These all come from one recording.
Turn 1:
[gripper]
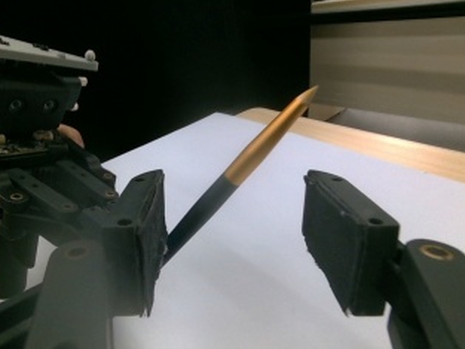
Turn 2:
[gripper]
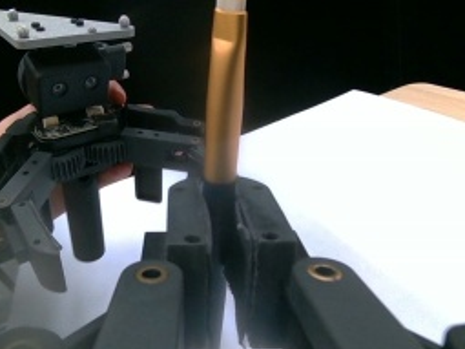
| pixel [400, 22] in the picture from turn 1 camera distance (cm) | 135 |
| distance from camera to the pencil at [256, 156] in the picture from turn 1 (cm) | 11 |
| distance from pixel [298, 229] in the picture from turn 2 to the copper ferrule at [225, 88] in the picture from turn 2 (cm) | 29 |
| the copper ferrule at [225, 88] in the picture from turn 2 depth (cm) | 9 |
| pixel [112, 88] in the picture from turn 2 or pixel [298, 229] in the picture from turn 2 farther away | pixel [298, 229] in the picture from turn 2 |
